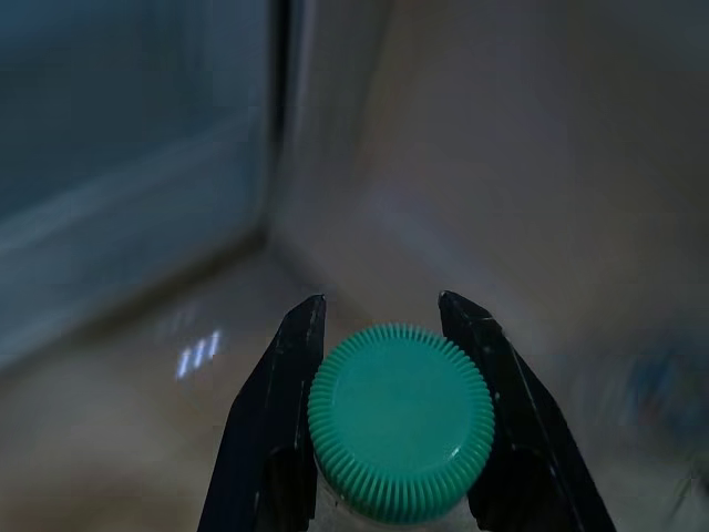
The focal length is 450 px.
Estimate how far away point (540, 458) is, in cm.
6.6
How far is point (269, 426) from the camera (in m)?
0.071
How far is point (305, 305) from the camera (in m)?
0.101
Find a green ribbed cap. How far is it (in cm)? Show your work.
Position in the image: (402, 421)
Opposite edges: (313, 445), (490, 401)
Size in the image = √((490 - 313)² + (445 - 401)²) = 182 px
True size ≈ 2.8 cm
Depth = focal length × true size / size in the image = 450 × 2.8 / 182 = 6.9 cm
